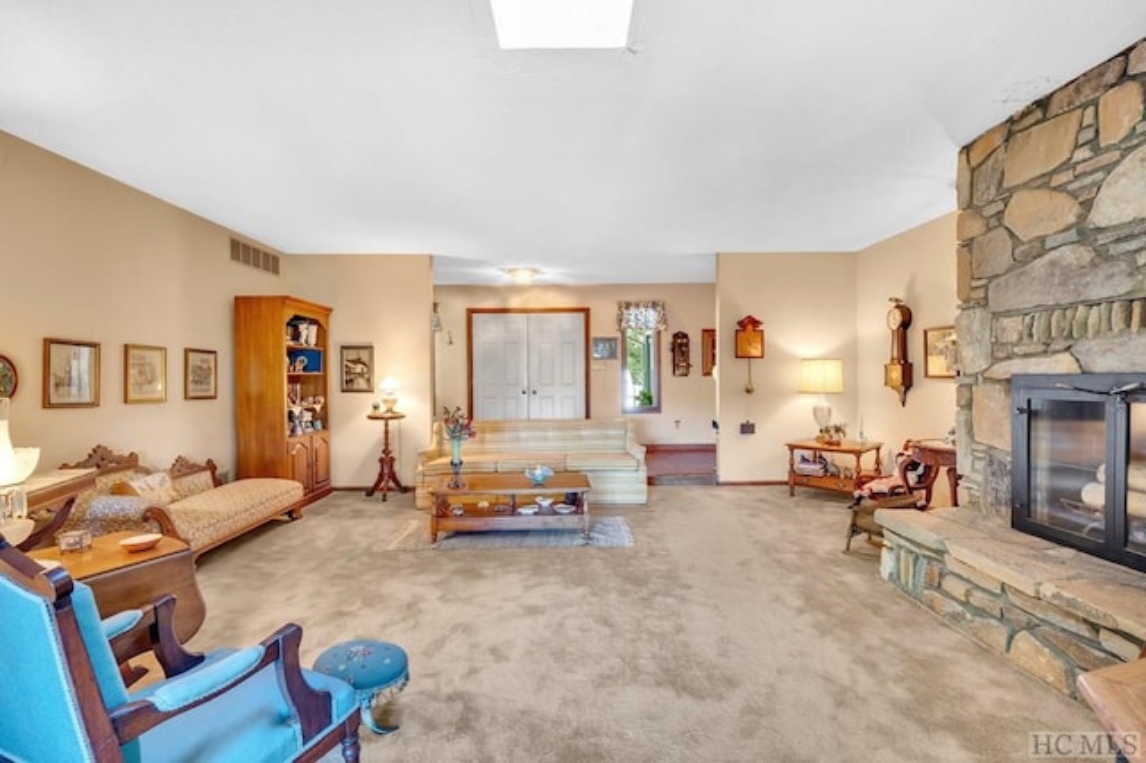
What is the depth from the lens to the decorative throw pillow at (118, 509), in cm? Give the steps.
Edge pixels: (88, 505), (152, 505)
Real size across the line of sight ≈ 37.8 cm
Size in the image = 152 − 88 = 64 px
Focal length ≈ 530 px
Depth = focal length × real size / size in the image = 530 × 37.8 / 64 = 313.0 cm
